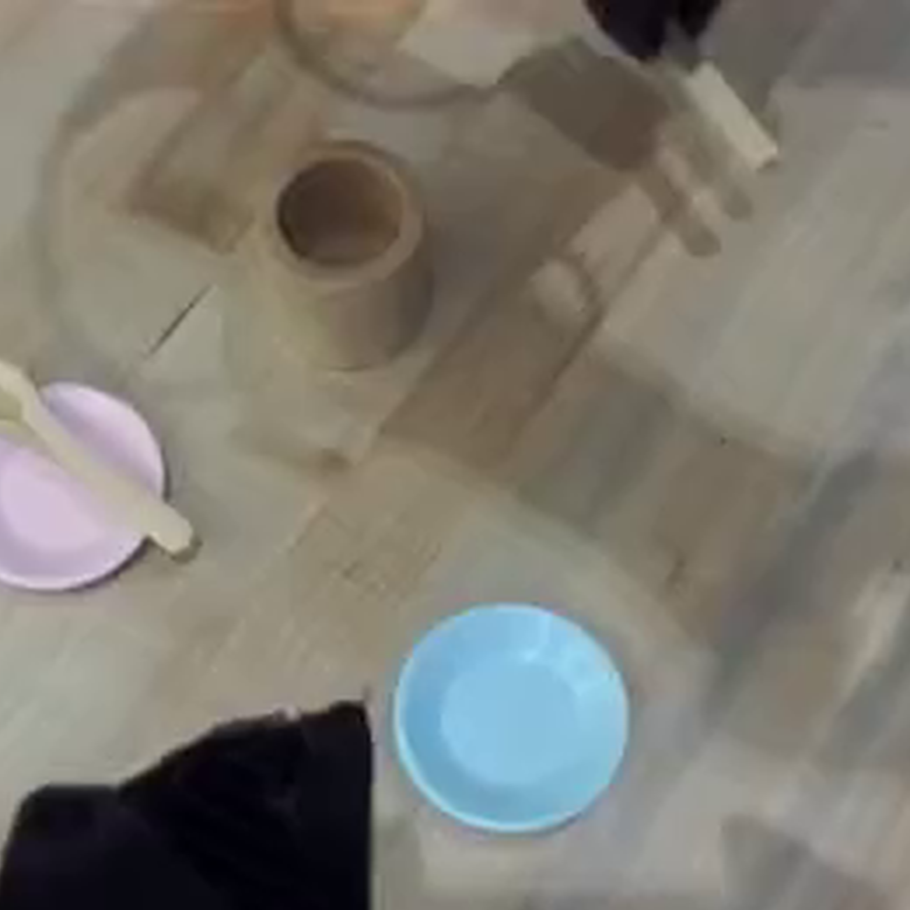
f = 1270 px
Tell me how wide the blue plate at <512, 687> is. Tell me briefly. Maybe 7.9 centimeters.
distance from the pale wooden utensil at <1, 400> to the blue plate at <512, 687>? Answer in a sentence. It comes to 21.4 centimeters.
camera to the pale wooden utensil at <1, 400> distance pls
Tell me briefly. 46.8 centimeters, roughly.
